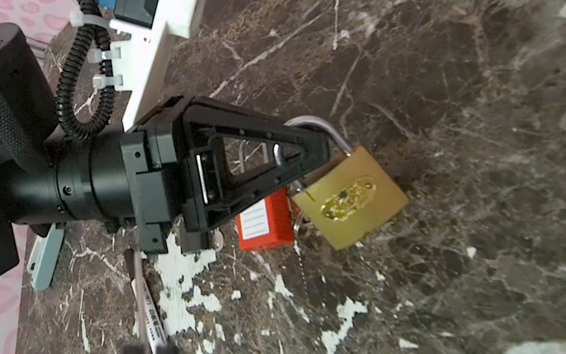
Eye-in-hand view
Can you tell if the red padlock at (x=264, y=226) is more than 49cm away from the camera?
no
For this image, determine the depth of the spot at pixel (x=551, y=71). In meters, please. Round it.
0.26m
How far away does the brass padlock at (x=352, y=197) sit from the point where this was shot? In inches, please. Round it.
11in
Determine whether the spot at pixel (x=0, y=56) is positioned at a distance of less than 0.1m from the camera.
no
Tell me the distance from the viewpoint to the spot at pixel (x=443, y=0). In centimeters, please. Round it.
29cm
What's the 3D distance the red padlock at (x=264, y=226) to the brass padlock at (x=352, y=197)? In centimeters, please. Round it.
9cm
